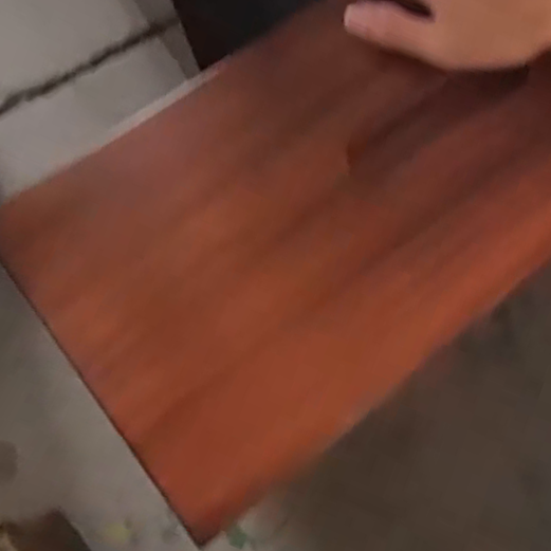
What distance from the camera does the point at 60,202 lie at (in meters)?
0.370

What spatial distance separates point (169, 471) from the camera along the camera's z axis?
32.6 centimetres

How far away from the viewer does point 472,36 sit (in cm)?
35.5

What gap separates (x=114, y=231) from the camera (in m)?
0.364

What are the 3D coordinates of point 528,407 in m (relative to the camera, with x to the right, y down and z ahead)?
(0.243, 0.127, 0.613)

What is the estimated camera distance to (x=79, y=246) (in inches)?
14.23

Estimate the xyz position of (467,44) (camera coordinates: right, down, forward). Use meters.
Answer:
(0.108, -0.129, 0.357)

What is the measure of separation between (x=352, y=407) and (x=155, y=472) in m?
0.096

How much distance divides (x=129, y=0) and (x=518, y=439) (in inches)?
27.49

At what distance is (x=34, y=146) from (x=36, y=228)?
0.455m

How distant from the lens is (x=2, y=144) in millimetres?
775

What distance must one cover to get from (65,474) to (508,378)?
0.423 m

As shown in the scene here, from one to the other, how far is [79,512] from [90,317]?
1.173ft

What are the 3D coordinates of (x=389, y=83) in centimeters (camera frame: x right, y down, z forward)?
(6.6, -10.9, 37.2)

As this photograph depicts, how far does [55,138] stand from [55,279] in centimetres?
47.5

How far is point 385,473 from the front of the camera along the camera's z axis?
0.612 m

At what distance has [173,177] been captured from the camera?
37.2 cm

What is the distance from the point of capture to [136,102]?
2.647ft
